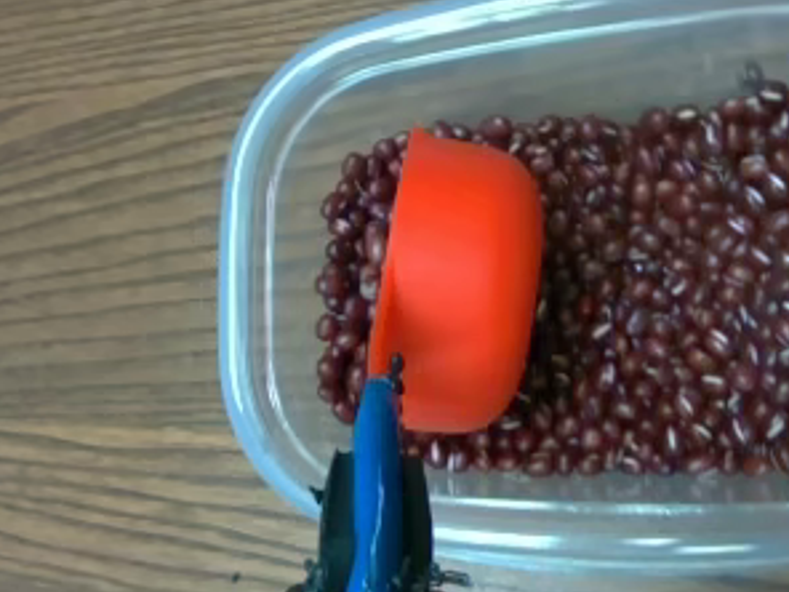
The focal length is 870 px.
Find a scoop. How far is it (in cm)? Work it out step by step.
Pixel: (459, 284)
Edge pixels: (433, 430), (484, 147)
Size in the image = √((484 - 433)² + (430 - 147)²) = 288 px
True size ≈ 5.9 cm
Depth = focal length · true size / size in the image = 870 · 5.9 / 288 = 17.8 cm
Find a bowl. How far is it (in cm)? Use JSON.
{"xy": [611, 41], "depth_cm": 18.8}
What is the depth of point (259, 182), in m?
0.202
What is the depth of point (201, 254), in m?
0.291
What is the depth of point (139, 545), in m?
0.287
